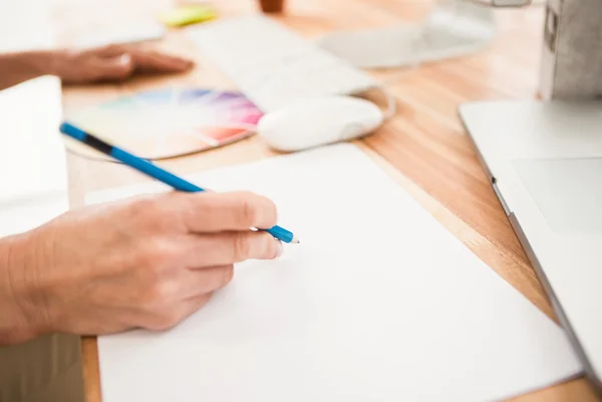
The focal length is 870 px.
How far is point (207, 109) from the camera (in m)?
0.79
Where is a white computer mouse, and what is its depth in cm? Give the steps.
Location: (318, 122)
Edge pixels: (257, 132), (381, 113)
Span in pixels = sqrt((381 - 257)^2 + (132 - 113)^2) = 125 px
True span ≈ 10.2 cm
Distance = focal length * true span / span in pixels = 870 * 10.2 / 125 = 71.0 cm
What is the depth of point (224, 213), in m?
0.54
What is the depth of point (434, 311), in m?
0.53
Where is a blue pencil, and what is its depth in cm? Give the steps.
Location: (155, 172)
Edge pixels: (60, 126), (297, 242)
Span in pixels = sqrt((297 - 60)^2 + (242 - 126)^2) = 264 px
True span ≈ 16.6 cm
Distance = focal length * true span / span in pixels = 870 * 16.6 / 264 = 54.7 cm
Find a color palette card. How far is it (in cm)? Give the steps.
Location: (172, 122)
Edge pixels: (73, 122), (262, 114)
Span in pixels = sqrt((262 - 73)^2 + (122 - 114)^2) = 189 px
True span ≈ 16.7 cm
Distance = focal length * true span / span in pixels = 870 * 16.7 / 189 = 76.9 cm
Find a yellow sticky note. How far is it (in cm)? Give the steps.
Location: (188, 15)
Edge pixels: (161, 19), (215, 11)
Span in pixels = sqrt((215 - 161)^2 + (19 - 11)^2) = 55 px
True span ≈ 7.1 cm
Distance = focal length * true span / span in pixels = 870 * 7.1 / 55 = 112.3 cm
